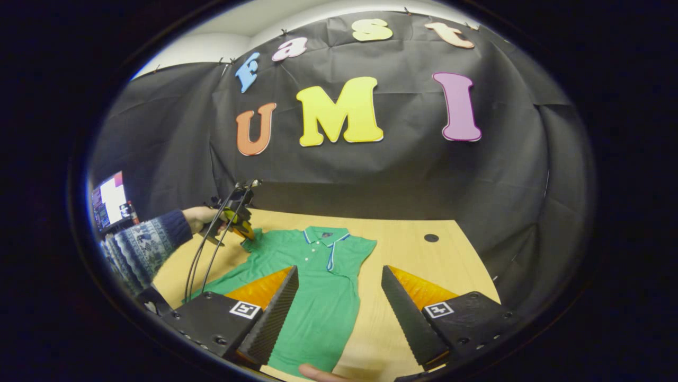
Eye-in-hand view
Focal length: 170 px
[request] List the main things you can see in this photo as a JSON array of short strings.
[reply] ["green polo shirt", "wooden table", "black gripper jaws", "square black and white markers", "hand-held device", "person's arm in a patterned sleeve", "colorful letters", "black backdrop", "screen"]
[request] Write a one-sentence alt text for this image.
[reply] Fisheye view of a gripper over a green polo shirt on a wooden table, with colorful letters on a black backdrop behind.
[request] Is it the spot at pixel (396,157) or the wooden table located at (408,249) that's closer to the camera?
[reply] The wooden table located at (408,249) is nearer.
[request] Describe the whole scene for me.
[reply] A green collared shirt lies on a light wooden table, with two gripper jaws reaching in from the bottom of the view. On the left, a person in a patterned sleeve holds another device near the shirt. Behind the table, a black backdrop carries large colorful letters that spell "Fast UMI".
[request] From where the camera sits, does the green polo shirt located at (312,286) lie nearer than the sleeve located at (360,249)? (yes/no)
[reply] yes
